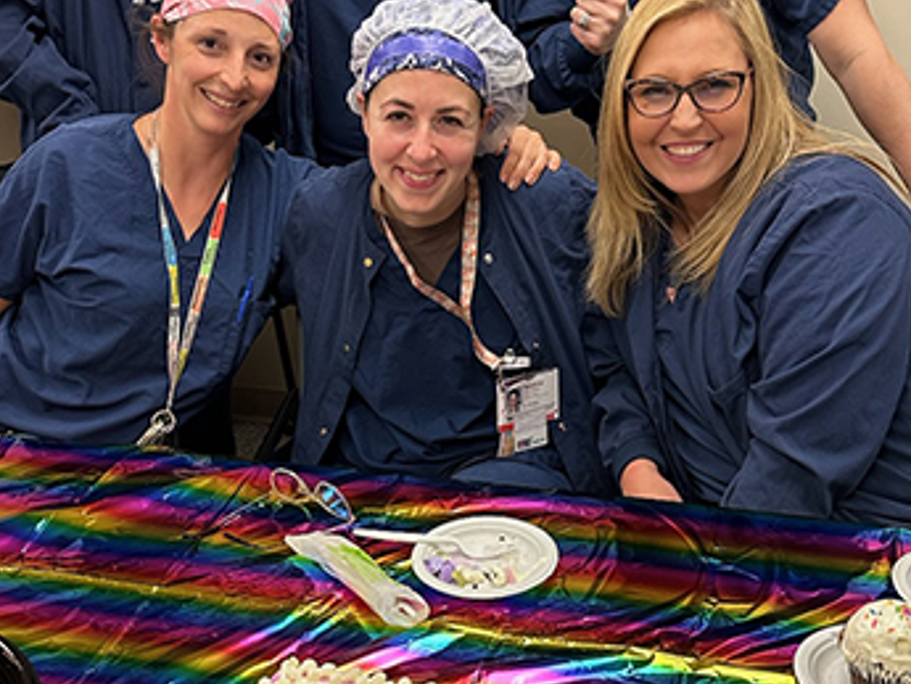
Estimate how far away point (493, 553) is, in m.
1.53
